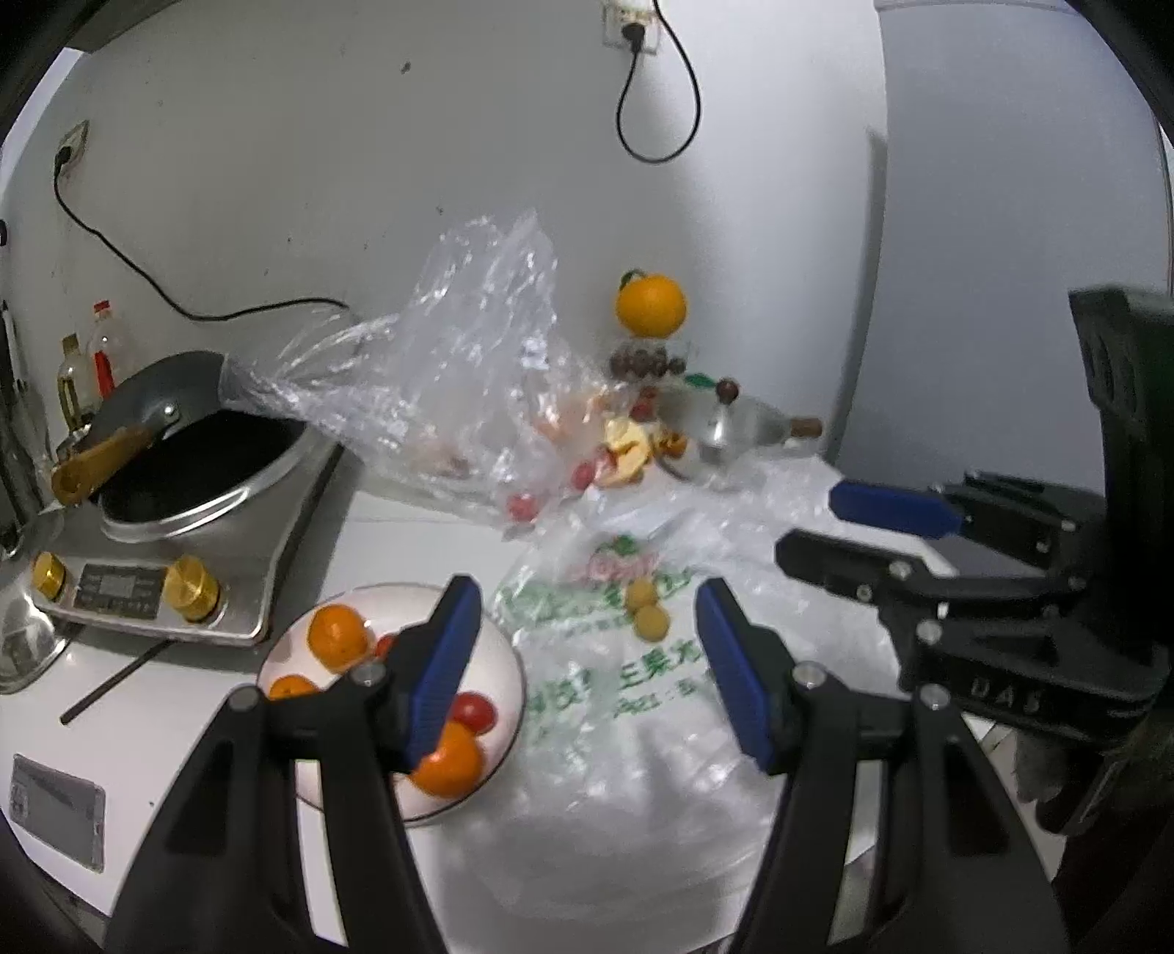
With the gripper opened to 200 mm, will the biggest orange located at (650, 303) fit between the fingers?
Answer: Yes.
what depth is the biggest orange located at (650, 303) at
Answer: Approx. 559 mm.
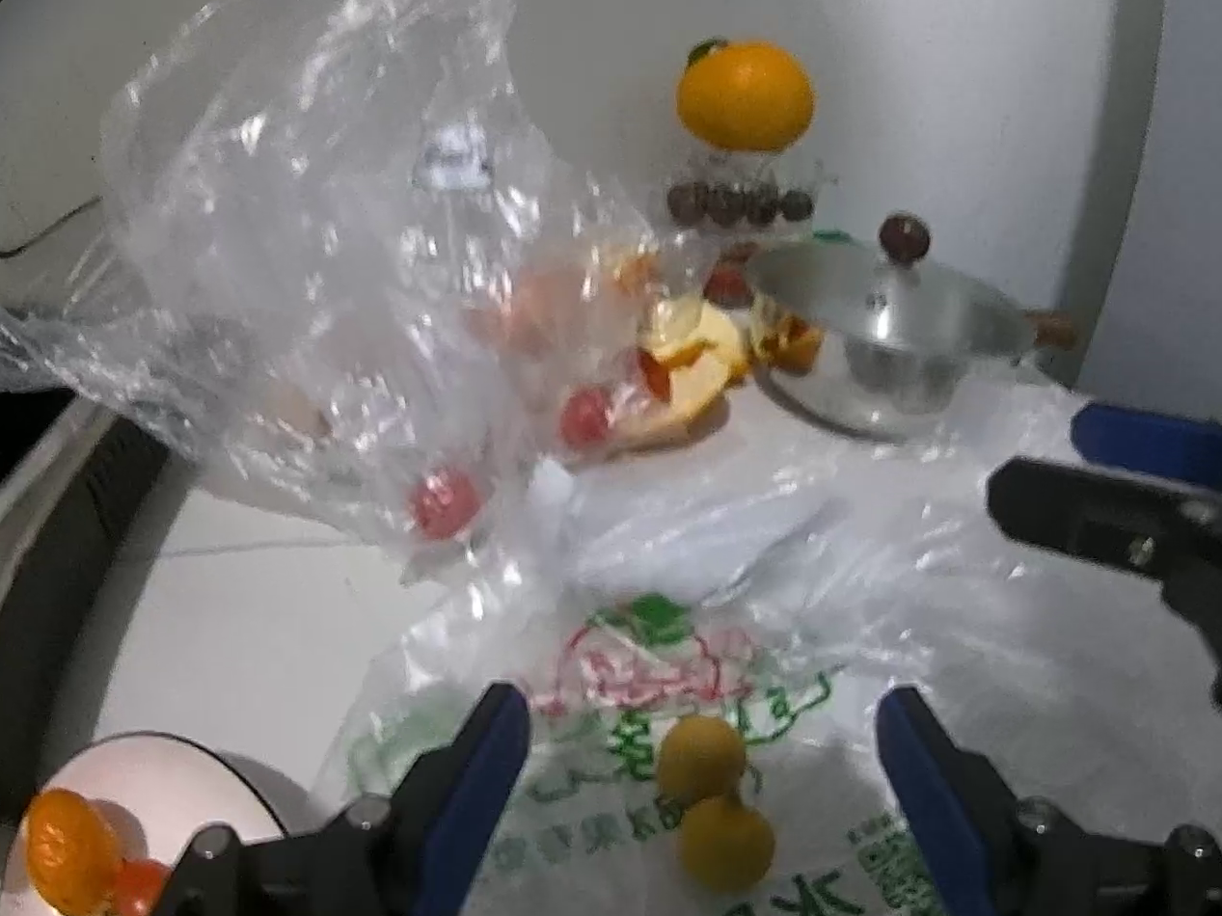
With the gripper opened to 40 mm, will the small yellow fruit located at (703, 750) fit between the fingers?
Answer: Yes.
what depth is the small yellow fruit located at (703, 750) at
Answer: Approx. 152 mm.
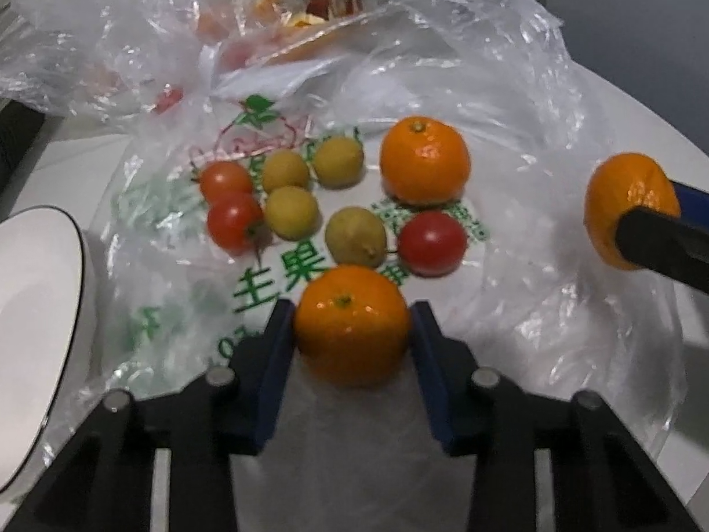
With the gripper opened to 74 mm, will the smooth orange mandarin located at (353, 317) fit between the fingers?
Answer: Yes.
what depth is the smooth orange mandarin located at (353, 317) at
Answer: Approx. 103 mm.
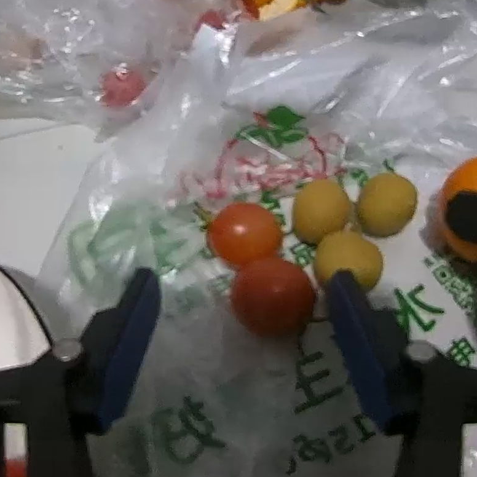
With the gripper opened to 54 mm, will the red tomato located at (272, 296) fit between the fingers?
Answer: Yes.
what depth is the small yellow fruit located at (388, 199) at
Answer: Approx. 143 mm.
